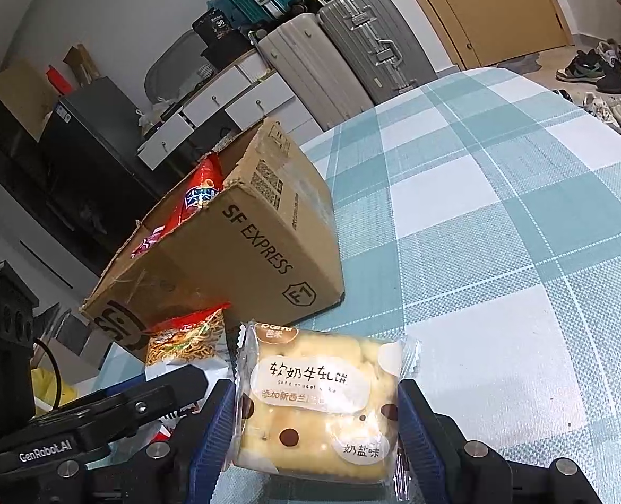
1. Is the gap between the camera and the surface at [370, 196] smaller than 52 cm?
yes
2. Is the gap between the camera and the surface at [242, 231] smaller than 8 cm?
no
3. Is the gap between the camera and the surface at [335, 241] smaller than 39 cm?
yes
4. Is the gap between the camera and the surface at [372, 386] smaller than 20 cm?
yes
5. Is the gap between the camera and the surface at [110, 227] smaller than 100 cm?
no
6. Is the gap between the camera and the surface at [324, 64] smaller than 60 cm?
no
